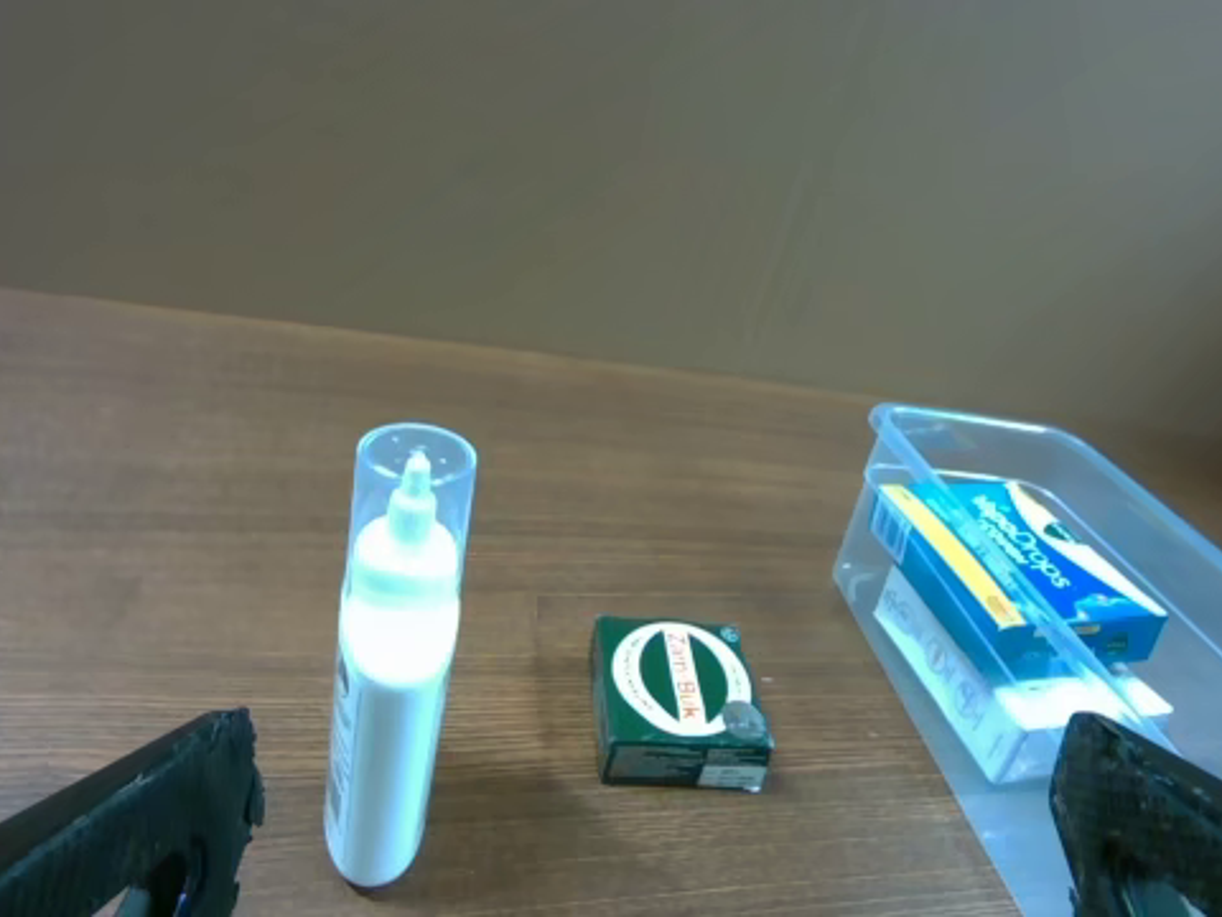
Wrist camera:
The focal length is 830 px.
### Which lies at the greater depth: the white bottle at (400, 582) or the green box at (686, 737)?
The green box.

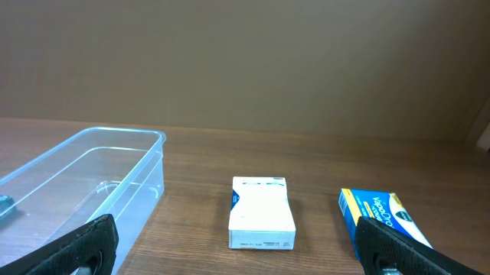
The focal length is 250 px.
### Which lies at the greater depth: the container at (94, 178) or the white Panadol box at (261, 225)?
The container.

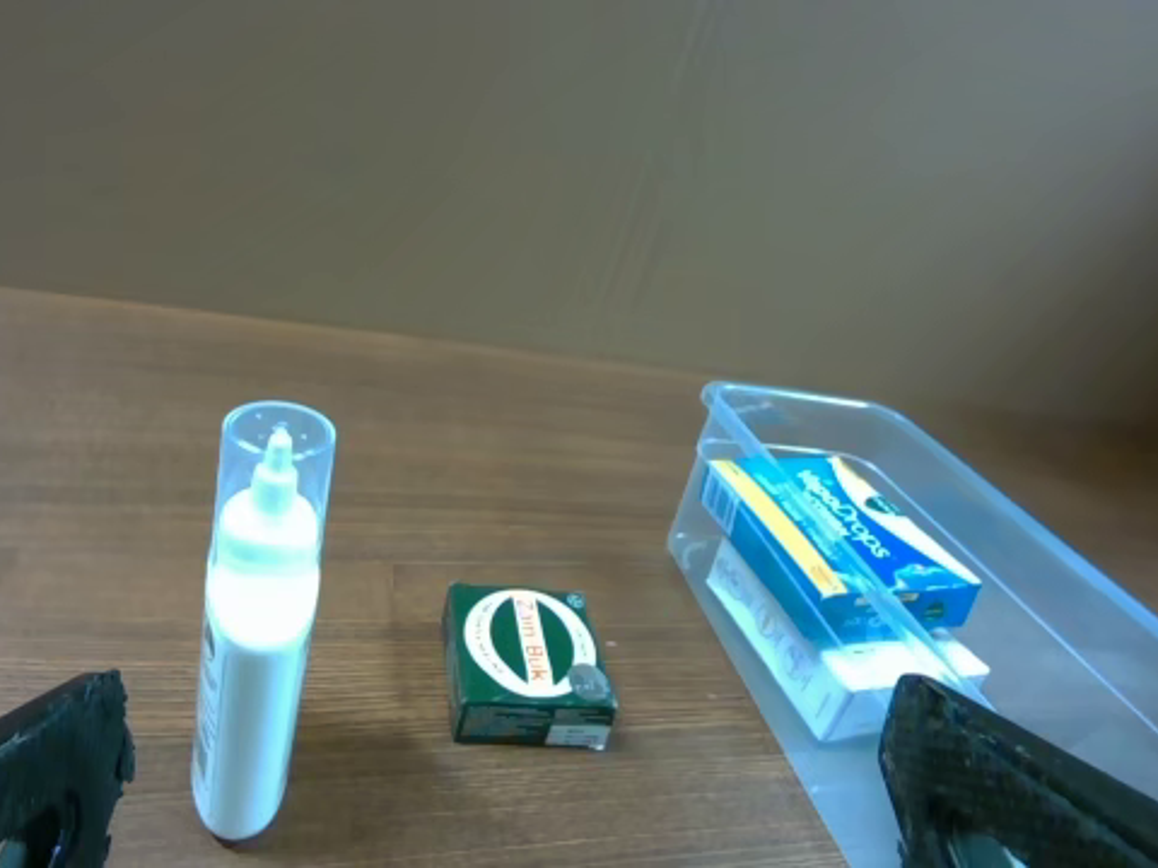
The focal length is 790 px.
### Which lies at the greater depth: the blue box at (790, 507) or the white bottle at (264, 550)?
The blue box.

